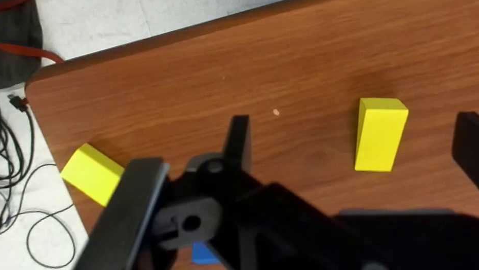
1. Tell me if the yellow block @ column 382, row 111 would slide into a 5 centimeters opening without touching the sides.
Yep
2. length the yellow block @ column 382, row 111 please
5.5 centimeters
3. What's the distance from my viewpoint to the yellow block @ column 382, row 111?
26.3 centimeters
